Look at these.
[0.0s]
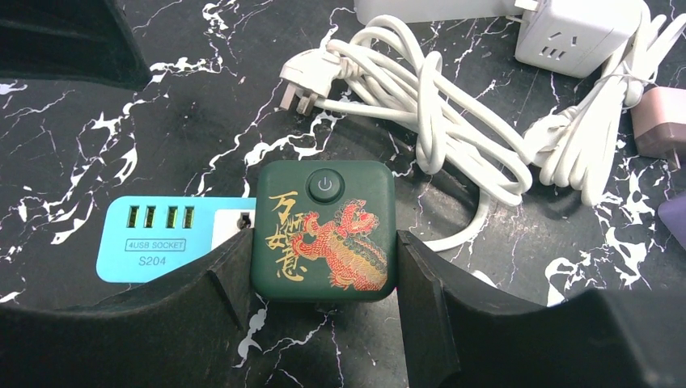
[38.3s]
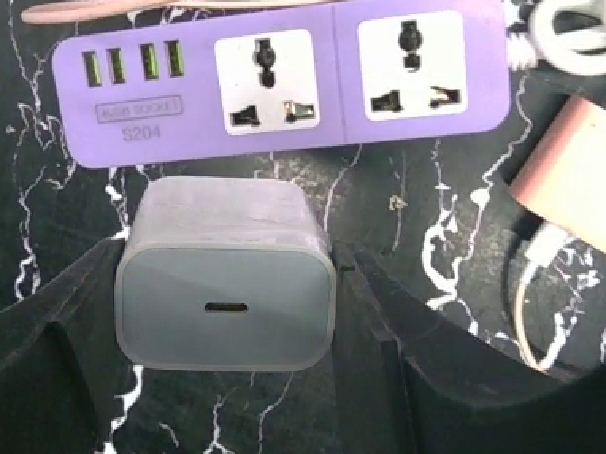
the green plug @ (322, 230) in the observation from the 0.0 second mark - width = 55 mm.
